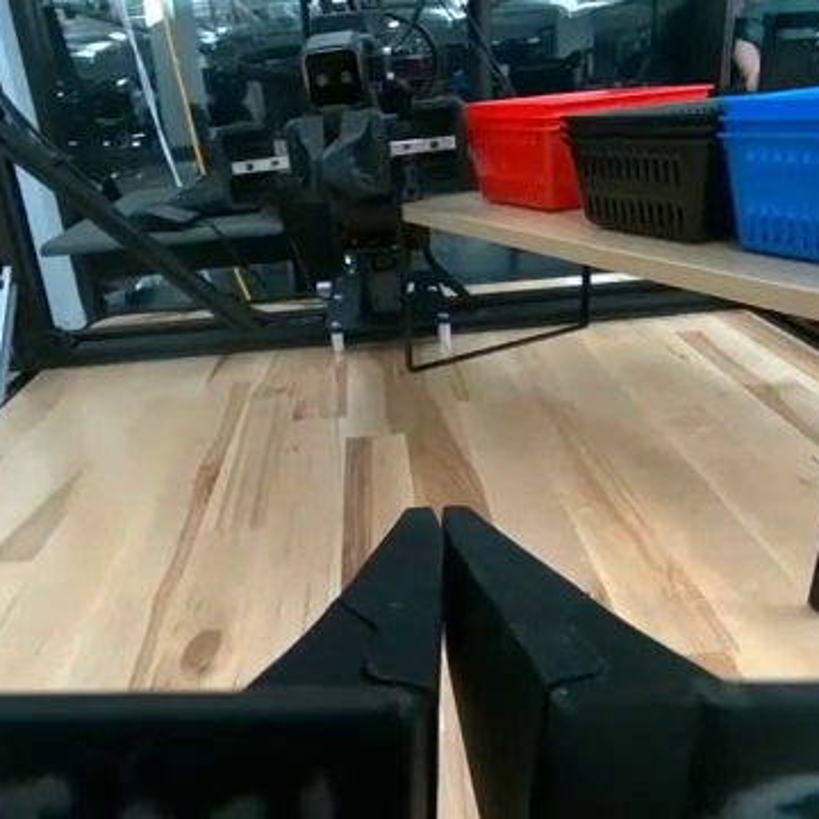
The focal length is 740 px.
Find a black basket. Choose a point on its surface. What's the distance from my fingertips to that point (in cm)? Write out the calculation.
Where the fingertips would meet: at (446, 539), depth ≈ 10.9 cm
Black basket: at (644, 149), depth ≈ 39.2 cm
Forward = object depth − fingertip depth = 39.2 − 10.9 = 28.3 cm
Right of the fingertips ≈ 13.3 cm
Down from the fingertips ≈ -15.9 cm
Total distance = √(forward² + right² + down²) = √(28.3² + 13.3² + (-15.9)²) = 35.1 cm
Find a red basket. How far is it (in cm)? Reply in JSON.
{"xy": [513, 126], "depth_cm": 52.1}
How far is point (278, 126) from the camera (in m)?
0.554
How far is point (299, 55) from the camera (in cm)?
54.9
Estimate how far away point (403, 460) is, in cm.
51.2
